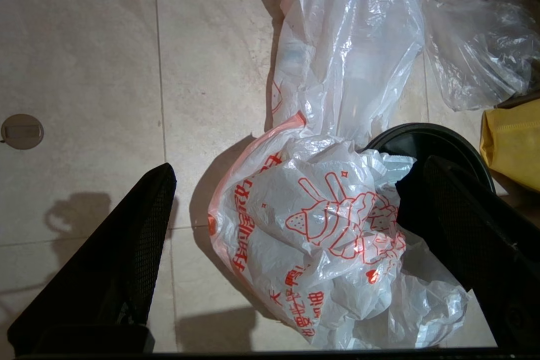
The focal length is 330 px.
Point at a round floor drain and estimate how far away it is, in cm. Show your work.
Location: (23, 131)
Edge pixels: (19, 149), (25, 114)
Size in the image = √((25 - 19)² + (149 - 114)²) = 36 px
True size ≈ 5.9 cm
Distance = focal length × true size / size in the image = 330 × 5.9 / 36 = 54.1 cm
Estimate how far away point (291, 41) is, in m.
0.606
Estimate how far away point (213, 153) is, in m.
0.624
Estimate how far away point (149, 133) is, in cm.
58.9
